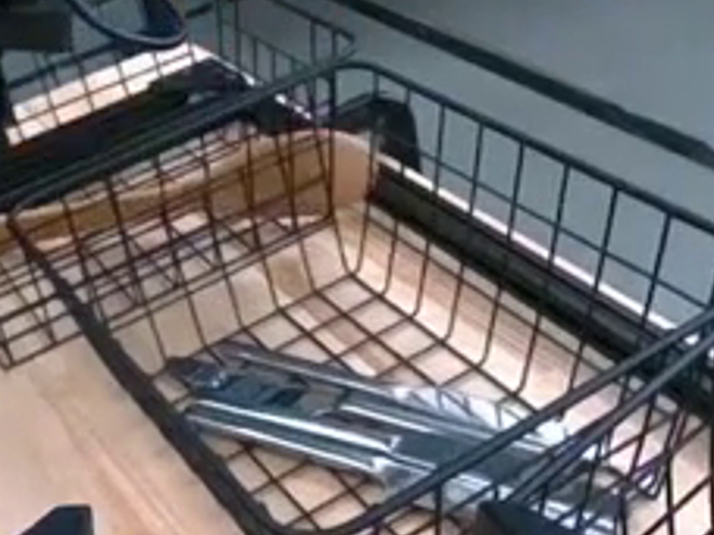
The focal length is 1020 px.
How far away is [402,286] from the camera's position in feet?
2.010

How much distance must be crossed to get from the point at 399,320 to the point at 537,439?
0.120m

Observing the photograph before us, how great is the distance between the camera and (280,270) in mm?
638

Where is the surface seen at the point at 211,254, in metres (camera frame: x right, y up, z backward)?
(-0.096, 0.008, -0.659)

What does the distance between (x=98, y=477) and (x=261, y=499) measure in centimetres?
9.0

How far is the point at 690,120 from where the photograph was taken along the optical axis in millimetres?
2457

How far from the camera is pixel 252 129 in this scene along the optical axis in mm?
785

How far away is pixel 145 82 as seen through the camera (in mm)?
876

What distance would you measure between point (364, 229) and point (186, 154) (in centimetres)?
18.2

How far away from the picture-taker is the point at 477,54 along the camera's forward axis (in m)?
2.861

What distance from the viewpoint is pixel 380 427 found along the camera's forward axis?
510mm

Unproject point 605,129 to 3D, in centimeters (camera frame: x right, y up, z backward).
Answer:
(55.2, 30.6, -245.7)

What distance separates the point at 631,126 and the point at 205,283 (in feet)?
6.500

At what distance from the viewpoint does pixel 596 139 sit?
2.436 metres

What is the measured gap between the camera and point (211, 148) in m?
0.772

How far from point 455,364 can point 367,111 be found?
9.56 inches

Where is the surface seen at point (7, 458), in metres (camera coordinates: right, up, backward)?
(-0.190, -0.104, -0.525)
